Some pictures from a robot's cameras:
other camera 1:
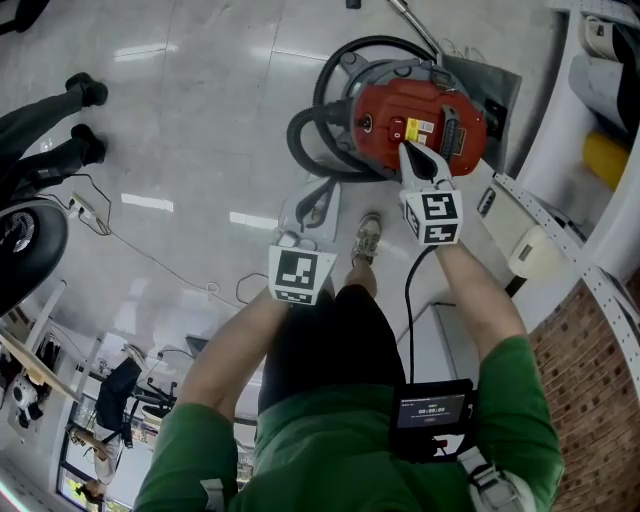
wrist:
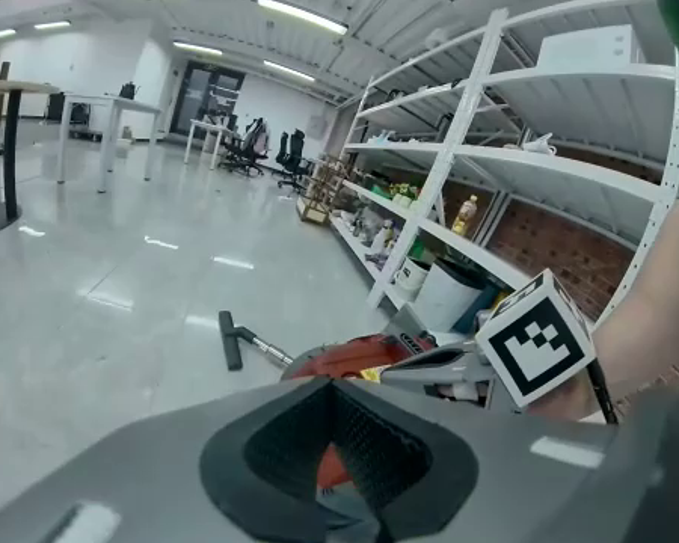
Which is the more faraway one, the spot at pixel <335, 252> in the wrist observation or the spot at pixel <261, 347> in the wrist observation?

The spot at pixel <335, 252> in the wrist observation

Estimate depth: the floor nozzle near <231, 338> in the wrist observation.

0.73 m

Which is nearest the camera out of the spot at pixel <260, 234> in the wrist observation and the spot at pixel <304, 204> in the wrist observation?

The spot at pixel <260, 234> in the wrist observation

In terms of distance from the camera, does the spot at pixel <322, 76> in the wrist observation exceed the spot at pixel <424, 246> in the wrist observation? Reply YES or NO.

YES

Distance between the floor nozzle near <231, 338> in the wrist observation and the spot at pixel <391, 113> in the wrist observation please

2.42 m

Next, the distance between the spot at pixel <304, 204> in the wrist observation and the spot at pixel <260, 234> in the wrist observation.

1.16 m

